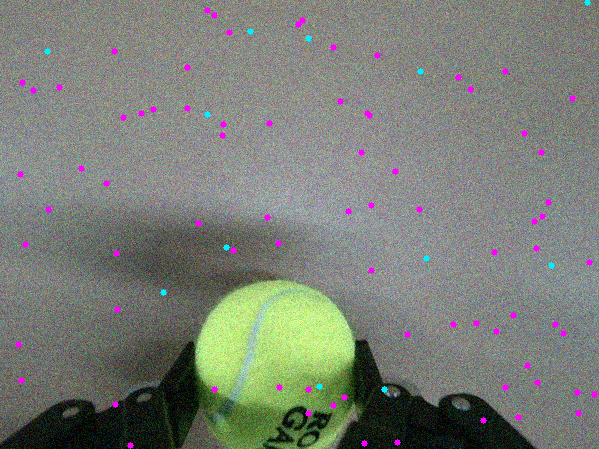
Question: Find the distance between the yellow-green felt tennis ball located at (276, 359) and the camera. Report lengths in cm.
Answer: 12.4 cm

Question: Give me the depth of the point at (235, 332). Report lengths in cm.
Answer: 13.2 cm

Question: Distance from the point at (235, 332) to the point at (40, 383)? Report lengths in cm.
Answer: 12.6 cm

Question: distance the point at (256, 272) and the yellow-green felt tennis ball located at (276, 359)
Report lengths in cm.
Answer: 7.5 cm

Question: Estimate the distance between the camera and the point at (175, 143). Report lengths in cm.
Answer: 19.3 cm

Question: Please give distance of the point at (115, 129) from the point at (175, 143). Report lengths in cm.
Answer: 3.2 cm

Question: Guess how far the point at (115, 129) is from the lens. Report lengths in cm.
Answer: 19.1 cm

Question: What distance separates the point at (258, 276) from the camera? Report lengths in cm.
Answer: 19.5 cm

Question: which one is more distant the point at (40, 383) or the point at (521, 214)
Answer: the point at (521, 214)

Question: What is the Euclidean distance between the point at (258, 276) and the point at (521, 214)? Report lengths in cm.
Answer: 15.6 cm

